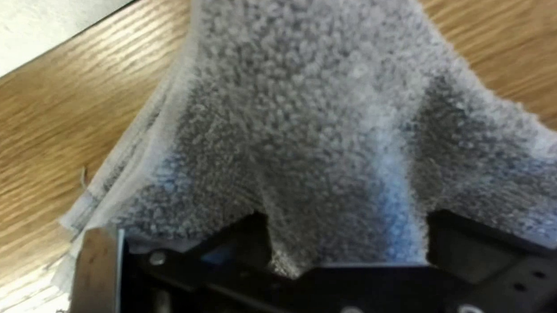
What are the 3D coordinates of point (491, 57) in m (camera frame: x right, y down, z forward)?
(0.088, -0.041, 0.135)

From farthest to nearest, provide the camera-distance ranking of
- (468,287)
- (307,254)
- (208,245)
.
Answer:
1. (307,254)
2. (208,245)
3. (468,287)

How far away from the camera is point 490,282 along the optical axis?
0.276 feet

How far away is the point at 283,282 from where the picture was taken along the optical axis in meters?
0.08

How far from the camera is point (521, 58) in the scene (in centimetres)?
13.5

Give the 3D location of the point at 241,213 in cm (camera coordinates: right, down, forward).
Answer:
(-1.4, 2.2, 12.9)

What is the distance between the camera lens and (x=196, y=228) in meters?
0.13

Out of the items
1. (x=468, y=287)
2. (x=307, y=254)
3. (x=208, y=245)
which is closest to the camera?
(x=468, y=287)

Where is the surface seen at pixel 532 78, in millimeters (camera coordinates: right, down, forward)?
(106, -33, 137)

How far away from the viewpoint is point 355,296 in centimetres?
7.7

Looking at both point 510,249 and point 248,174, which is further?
point 248,174

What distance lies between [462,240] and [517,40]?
0.09m

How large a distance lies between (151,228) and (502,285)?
110 millimetres

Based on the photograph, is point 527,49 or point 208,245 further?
point 527,49

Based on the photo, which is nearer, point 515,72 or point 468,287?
point 468,287

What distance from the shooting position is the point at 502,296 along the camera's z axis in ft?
0.26

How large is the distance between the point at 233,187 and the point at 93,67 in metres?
0.08

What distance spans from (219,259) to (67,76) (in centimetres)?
10.3

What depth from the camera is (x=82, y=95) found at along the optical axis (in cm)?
14.1

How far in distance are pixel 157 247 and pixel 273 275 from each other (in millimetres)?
39

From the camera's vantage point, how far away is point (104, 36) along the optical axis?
135 millimetres

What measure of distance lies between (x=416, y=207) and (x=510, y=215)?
3.5cm

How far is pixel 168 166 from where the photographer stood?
0.390ft
